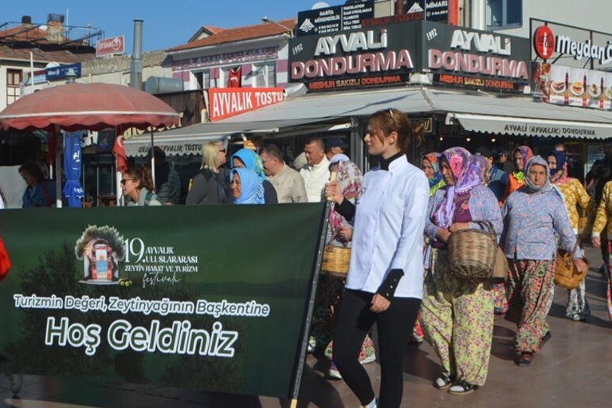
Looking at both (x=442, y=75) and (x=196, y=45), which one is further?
(x=196, y=45)

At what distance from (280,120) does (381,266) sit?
1095cm

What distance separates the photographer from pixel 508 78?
19.1m

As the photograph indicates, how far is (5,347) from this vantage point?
6.29 metres

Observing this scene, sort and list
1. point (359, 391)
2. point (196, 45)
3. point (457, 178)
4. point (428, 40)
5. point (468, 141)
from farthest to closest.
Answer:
point (196, 45) > point (468, 141) > point (428, 40) > point (457, 178) > point (359, 391)

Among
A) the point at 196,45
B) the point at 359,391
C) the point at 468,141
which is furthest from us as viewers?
the point at 196,45

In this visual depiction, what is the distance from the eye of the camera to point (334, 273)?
22.2 ft

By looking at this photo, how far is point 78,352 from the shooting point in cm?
610

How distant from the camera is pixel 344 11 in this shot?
111ft

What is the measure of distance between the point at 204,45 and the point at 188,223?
34.5 m

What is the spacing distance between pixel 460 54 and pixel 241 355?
13.1 m

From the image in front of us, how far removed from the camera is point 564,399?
644cm

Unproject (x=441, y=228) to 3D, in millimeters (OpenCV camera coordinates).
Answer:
(999, 178, 6844)

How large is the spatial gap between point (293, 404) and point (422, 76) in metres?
12.6

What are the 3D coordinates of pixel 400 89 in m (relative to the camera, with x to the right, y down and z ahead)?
(1.76, -2.13, 17.08)

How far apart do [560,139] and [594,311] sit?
1203 centimetres

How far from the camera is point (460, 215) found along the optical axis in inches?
265

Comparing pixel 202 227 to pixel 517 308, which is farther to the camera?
pixel 517 308

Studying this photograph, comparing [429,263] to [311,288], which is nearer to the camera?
[311,288]

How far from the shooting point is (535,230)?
7663 millimetres

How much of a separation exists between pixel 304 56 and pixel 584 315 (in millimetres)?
11011

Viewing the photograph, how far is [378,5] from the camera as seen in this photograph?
32725 mm

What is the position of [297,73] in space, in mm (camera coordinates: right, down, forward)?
(-176, -2751, 19411)
